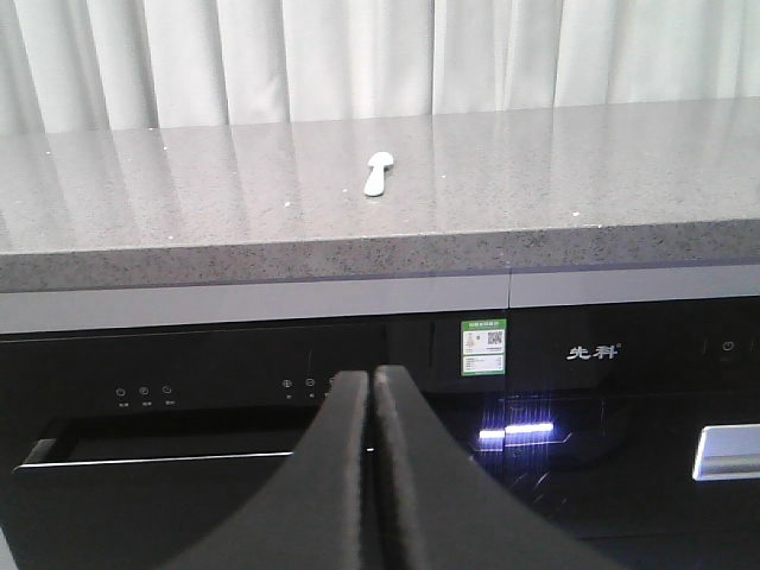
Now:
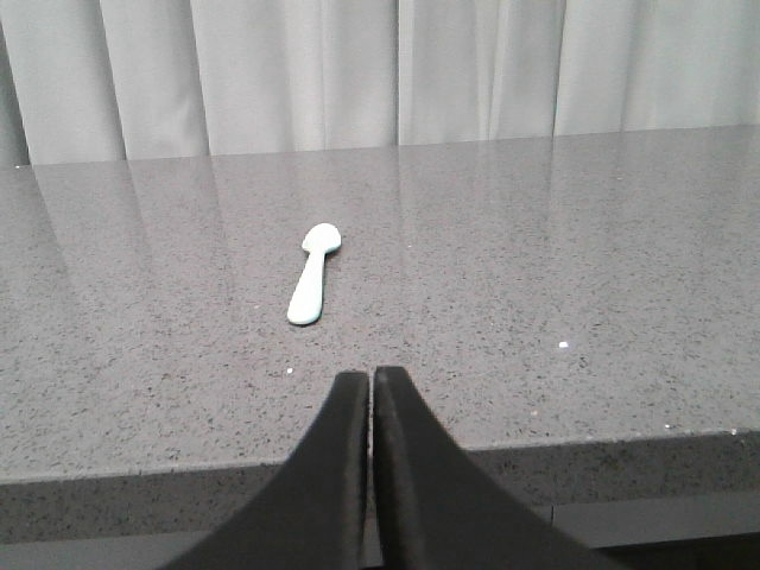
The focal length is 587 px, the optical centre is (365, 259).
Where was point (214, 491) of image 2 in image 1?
[336, 251]
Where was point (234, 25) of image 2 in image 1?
[313, 23]
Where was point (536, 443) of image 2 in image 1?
[497, 230]
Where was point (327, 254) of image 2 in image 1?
[385, 168]
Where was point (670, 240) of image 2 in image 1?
[608, 160]
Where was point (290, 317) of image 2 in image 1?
[366, 192]
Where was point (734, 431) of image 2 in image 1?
[600, 226]
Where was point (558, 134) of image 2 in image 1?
[557, 106]
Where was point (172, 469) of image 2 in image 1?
[317, 239]
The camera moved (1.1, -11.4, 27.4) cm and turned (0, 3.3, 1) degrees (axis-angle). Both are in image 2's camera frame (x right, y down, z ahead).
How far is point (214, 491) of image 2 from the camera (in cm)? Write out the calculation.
Same point in image 1: (336, 251)
Lens distortion: small
With the camera's turn undone = (336, 251) rotated by (0, -3.3, -1) degrees = (302, 252)
Disparity in y = 252 - 491 = -239 px
Pixels from centre = 252 - 259 = -7 px
Depth = (focal length · move down - pixels from centre · move ahead) / disparity = (587 · (-11.4) - (-7) · 27.4) / (-239) = (-6691.8 - (-191.8)) / (-239) = -6500 / (-239) = 27.2 cm
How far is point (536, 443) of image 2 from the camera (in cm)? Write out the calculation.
Same point in image 1: (497, 230)
Lens distortion: small
With the camera's turn undone = (497, 230) rotated by (0, -3.3, -1) degrees = (461, 228)
Disparity in y = 228 - 443 = -215 px
Pixels from centre = 228 - 259 = -31 px
Depth = (focal length · move down - pixels from centre · move ahead) / disparity = (587 · (-11.4) - (-31) · 27.4) / (-215) = (-6691.8 - (-849.4)) / (-215) = -5842.4 / (-215) = 27.2 cm
